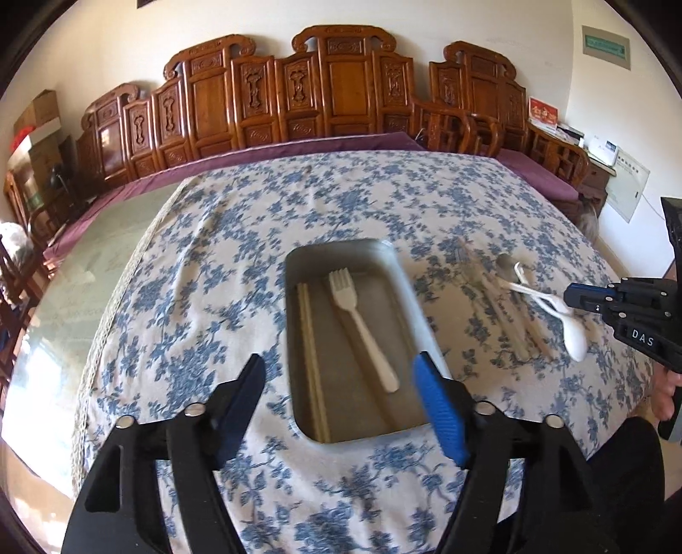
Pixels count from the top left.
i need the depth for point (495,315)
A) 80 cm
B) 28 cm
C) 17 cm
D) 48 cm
B
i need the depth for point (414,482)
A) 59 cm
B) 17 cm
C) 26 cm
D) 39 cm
B
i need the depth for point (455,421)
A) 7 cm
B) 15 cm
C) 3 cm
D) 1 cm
A
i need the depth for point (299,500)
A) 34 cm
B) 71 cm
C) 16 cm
C
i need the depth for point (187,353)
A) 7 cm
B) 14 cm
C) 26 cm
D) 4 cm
C
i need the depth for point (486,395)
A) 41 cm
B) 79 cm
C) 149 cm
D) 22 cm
D
